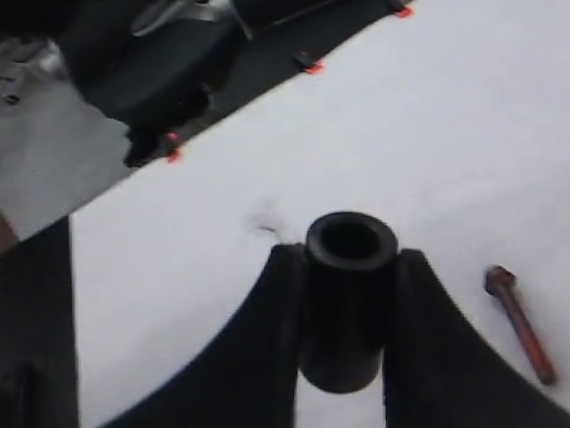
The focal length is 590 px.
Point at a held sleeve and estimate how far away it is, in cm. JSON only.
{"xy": [346, 297], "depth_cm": 10.4}
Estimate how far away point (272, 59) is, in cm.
135.8
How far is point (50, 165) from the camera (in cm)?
234.7
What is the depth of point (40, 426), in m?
0.432
